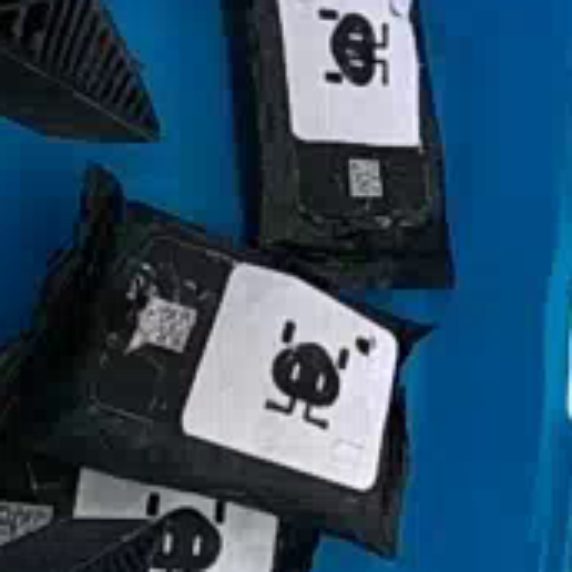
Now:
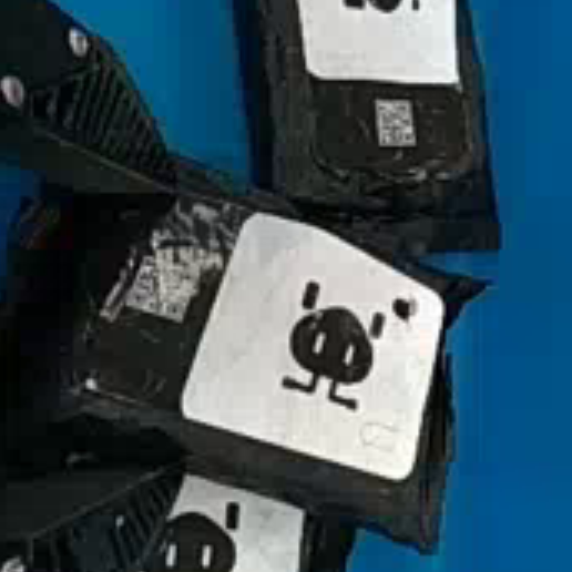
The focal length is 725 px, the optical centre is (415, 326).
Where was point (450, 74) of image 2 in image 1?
[413, 139]
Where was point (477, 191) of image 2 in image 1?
[434, 236]
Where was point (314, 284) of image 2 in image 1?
[291, 323]
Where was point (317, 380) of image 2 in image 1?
[294, 404]
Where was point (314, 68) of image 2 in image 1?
[298, 131]
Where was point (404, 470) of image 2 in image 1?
[367, 482]
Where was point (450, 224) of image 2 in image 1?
[410, 264]
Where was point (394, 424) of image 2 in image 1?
[358, 442]
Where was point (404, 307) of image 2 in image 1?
[365, 344]
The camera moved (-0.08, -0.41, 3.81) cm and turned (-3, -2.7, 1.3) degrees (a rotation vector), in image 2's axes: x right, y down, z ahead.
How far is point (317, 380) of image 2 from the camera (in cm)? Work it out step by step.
Same point in image 1: (294, 404)
Lens distortion: small
Corrected for the turn = (294, 404) rotated by (3, 2.7, -1.3) degrees = (331, 368)
Disparity in x = 331 - 317 = 14 px
Pixels from centre = 331 - 415 = -84 px
Depth = (focal length * move right - pixels from centre * move ahead) / disparity = (725 * (-0.08) - (-84) * 3.81) / 14 = (-58 - (-320.04)) / 14 = 262.04 / 14 = 18.7 cm
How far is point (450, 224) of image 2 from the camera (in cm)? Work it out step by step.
Same point in image 1: (410, 264)
Lens distortion: small
Corrected for the turn = (410, 264) rotated by (3, 2.7, -1.3) degrees = (442, 225)
Disparity in x = 442 - 450 = -8 px, too small to triangulate
Depth by eye: about 24.4 cm
